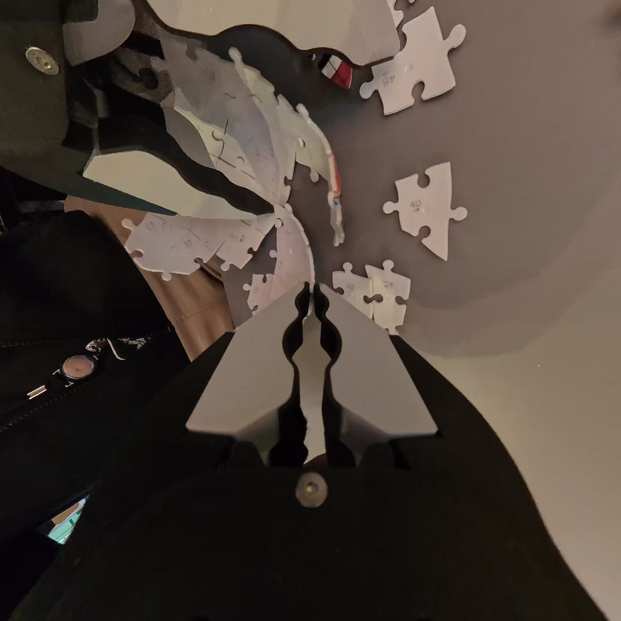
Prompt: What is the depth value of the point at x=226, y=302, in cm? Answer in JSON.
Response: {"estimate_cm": 36.4}

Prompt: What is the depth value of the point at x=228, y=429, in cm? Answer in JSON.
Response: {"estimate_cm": 6.4}

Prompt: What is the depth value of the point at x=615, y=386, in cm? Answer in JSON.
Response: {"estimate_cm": 10.7}

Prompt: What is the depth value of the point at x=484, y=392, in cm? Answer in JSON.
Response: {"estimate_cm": 13.9}

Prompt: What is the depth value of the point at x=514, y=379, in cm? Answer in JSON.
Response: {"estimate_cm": 12.8}

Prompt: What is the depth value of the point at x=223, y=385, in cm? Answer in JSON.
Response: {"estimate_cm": 7.5}

